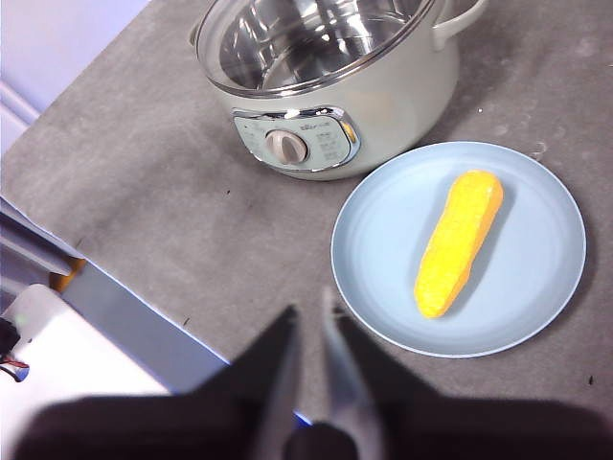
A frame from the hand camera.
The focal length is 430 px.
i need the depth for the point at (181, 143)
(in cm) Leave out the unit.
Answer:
58.5
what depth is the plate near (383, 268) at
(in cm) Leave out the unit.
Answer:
38.6
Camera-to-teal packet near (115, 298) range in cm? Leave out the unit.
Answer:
Not in frame.
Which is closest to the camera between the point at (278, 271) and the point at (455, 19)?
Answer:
point at (455, 19)
